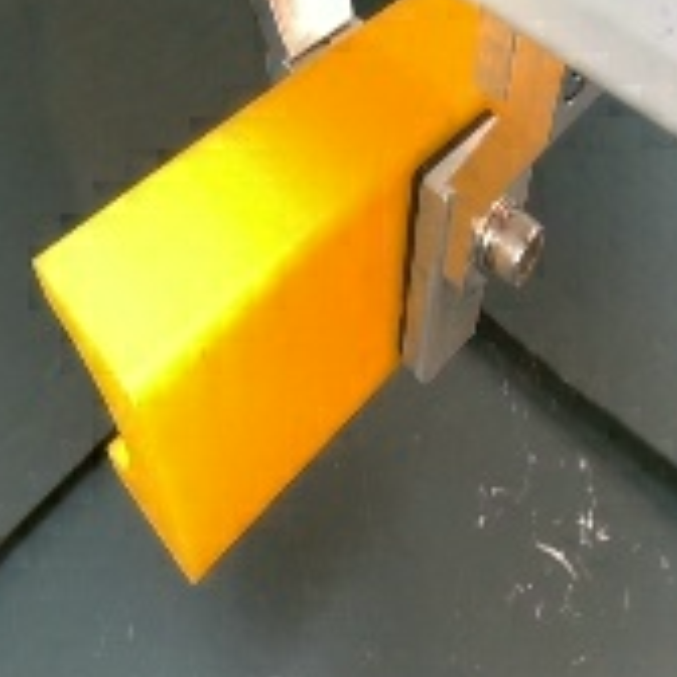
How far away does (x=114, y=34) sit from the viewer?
0.21 metres

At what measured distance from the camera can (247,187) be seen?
4.41 inches

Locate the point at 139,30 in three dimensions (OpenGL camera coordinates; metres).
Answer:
(-0.067, 0.078, -0.220)

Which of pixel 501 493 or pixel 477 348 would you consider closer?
pixel 501 493

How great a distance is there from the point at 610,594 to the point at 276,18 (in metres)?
0.16

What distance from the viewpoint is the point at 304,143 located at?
0.12 meters

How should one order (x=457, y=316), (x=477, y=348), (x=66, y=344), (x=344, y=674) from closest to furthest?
(x=457, y=316) < (x=344, y=674) < (x=66, y=344) < (x=477, y=348)

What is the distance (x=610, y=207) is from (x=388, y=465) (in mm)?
99

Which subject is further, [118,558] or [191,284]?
[118,558]

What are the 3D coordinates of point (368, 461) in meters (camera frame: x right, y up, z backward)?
(0.010, -0.032, -0.216)

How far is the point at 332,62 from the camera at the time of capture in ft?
0.42

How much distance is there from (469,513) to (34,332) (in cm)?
14.7

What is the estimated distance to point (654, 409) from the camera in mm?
206

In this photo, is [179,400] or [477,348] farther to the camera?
[477,348]

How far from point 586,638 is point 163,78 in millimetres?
196

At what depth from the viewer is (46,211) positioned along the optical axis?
0.20 metres

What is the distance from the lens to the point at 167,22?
22.5 centimetres

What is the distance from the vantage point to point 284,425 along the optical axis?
123 millimetres

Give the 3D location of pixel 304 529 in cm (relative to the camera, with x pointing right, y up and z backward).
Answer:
(-1.1, -4.7, -20.4)

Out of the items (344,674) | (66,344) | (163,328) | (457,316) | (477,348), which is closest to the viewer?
(163,328)

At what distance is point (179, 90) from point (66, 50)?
0.123ft

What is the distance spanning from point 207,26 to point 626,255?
0.16 metres

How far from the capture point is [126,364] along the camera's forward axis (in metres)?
0.09
